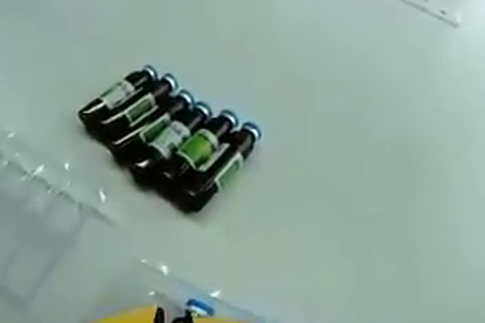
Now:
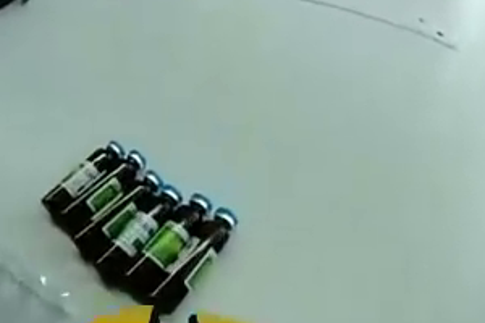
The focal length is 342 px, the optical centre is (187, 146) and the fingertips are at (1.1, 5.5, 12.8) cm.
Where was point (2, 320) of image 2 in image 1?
[35, 224]
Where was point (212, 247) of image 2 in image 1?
[239, 153]
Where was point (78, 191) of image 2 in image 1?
[115, 104]
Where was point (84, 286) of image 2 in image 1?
[119, 189]
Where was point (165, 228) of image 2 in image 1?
[197, 135]
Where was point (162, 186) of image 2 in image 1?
[194, 102]
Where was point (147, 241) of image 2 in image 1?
[181, 145]
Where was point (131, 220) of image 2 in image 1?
[166, 128]
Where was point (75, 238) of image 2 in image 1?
[111, 146]
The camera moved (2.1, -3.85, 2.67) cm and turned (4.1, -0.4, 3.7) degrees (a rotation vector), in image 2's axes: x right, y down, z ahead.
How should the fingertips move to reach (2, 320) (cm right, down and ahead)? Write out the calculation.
Match in image 1: (35, 224)
Lens distortion: too large to triangulate
Estimated depth ≈ 17.0 cm
Right of the camera ≈ -11.5 cm
Down from the camera ≈ 10.9 cm
Offset = (right, down, depth) − fingertips = (-11.5, 10.9, 17.0) − (1.1, 5.5, 12.8) = (-12.6, 5.4, 4.2) cm
Between the fingers? no
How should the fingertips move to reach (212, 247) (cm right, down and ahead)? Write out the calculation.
Match in image 1: (239, 153)
Lens distortion: small
Corrected for the turn = (239, 153) rotated by (-4.1, 0.4, -3.7) degrees = (243, 174)
Parallax in y = 174 − 247 = -73 px
Pixels from centre = 174 − 146 = 28 px
Depth = (focal length × move down − pixels from centre × move ahead) ÷ parallax = (342 × (-3.85) − 28 × 2.67) ÷ (-73) = (-1316.7 − 74.76) ÷ (-73) = -1391.46 ÷ (-73) = 19.1 cm
Right of the camera ≈ 1.5 cm
Down from the camera ≈ 5.8 cm
Offset = (right, down, depth) − fingertips = (1.5, 5.8, 19.1) − (1.1, 5.5, 12.8) = (0.4, 0.3, 6.3) cm
Between the fingers? no
